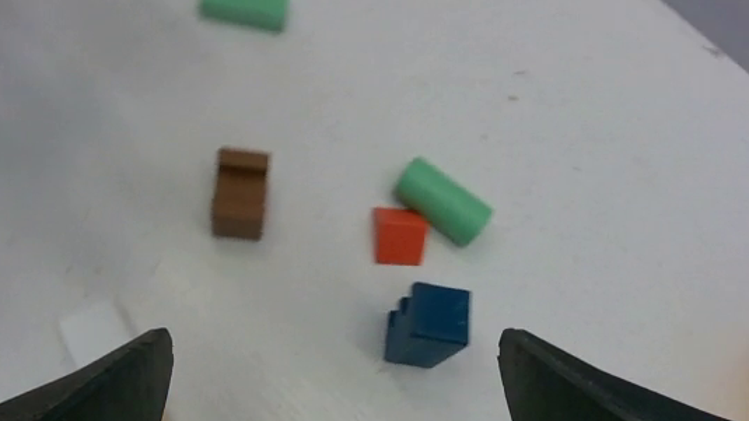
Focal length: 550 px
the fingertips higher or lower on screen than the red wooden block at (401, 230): lower
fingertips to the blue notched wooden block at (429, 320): 12.5 cm
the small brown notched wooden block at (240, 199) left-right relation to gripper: left
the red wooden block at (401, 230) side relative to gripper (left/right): right
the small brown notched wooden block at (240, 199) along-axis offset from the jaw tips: 14.1 cm
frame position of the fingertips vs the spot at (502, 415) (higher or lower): higher
